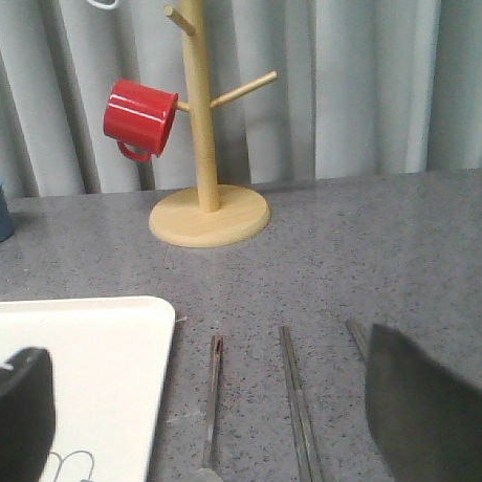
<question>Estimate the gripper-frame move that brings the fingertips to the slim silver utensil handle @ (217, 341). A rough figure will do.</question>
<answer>Go 1 cm right, 16 cm down and 28 cm forward.</answer>
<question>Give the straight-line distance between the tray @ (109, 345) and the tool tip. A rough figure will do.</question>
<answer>Distance is 34 cm.</answer>
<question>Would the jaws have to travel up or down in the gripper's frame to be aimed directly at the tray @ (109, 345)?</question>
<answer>To aim directly at the tray @ (109, 345), the end effector must shift, in its own frame, down.</answer>
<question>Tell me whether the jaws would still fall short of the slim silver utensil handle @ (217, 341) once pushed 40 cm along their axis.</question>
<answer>no</answer>
